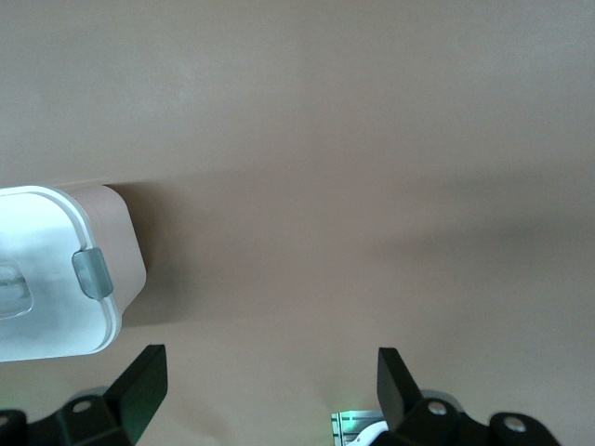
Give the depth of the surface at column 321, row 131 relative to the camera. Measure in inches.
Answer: 20.6 inches
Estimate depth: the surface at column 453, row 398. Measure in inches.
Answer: 25.5 inches
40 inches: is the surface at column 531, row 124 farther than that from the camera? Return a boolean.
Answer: false
